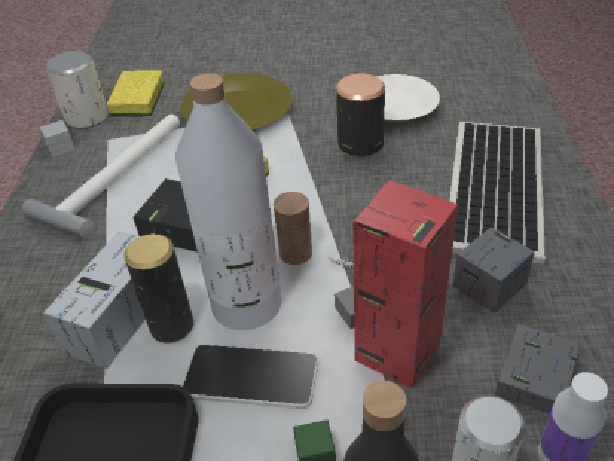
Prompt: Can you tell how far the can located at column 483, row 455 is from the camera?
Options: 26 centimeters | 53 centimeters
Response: 53 centimeters

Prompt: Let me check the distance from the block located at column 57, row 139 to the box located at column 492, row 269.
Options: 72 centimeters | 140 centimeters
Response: 72 centimeters

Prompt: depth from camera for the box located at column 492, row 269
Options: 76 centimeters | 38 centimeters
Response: 76 centimeters

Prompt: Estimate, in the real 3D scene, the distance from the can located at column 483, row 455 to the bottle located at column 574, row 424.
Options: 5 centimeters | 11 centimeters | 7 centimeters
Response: 11 centimeters

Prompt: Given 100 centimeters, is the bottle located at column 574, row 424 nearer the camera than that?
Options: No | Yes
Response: Yes

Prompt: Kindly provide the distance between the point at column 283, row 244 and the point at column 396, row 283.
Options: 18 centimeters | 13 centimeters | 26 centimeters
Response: 26 centimeters

